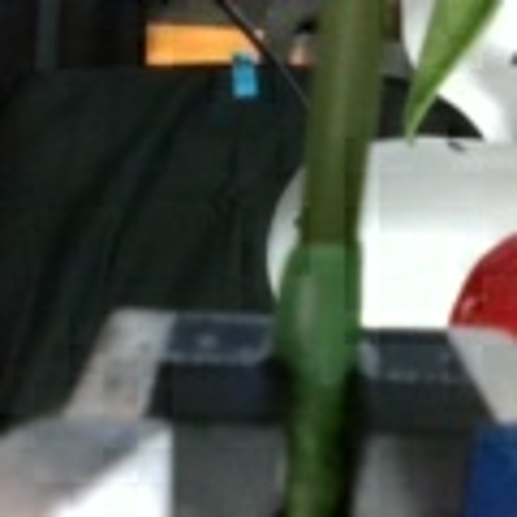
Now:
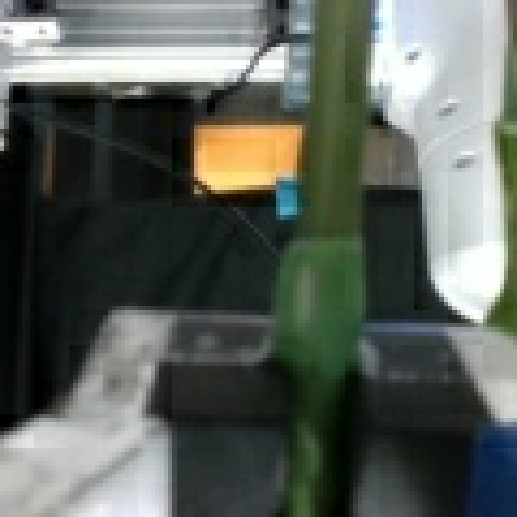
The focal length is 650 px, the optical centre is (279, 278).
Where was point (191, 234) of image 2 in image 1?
[141, 109]
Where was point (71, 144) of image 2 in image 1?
out of view
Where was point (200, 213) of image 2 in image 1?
[150, 86]
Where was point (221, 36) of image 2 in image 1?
out of view
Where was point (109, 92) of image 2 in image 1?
out of view
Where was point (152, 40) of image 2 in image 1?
out of view
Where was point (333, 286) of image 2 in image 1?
moved
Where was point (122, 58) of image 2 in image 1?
out of view
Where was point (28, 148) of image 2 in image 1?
out of view
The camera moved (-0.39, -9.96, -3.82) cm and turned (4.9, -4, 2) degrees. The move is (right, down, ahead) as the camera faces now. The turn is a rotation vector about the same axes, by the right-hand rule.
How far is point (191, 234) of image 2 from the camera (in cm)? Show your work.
Same point in image 1: (141, 109)
Lens distortion: small
With the camera's turn undone = (141, 109) rotated by (-4.9, 4, -2) degrees = (185, 173)
Shift in y = 173 - 234 = -61 px
Pixels from centre = 173 - 278 = -105 px
Depth = (focal length × move down - pixels from centre × move ahead) / shift = (650 × (-9.96) - (-105) × (-3.82)) / (-61) = (-6474 - 401.1) / (-61) = -6875.1 / (-61) = 112.7 cm
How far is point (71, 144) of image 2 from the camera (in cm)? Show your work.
Same point in image 1: out of view, so can't triangulate
Depth by eye ≈ 208.7 cm
